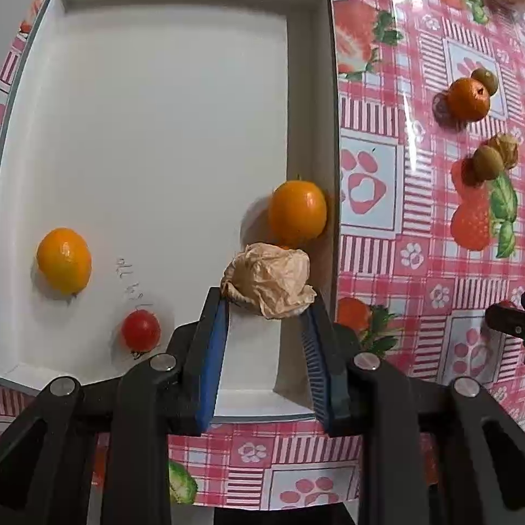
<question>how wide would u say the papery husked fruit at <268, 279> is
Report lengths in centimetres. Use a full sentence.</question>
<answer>The real-world width of the papery husked fruit at <268, 279> is close to 3.1 centimeters.</answer>
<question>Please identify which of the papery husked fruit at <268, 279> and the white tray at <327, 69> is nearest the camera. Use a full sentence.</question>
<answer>Between the papery husked fruit at <268, 279> and the white tray at <327, 69>, the one that comes first in depth is the papery husked fruit.</answer>
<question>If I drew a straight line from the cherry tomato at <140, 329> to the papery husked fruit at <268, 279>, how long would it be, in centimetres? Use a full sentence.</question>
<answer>Between the cherry tomato at <140, 329> and the papery husked fruit at <268, 279>, the distance is 10.9 centimeters.</answer>
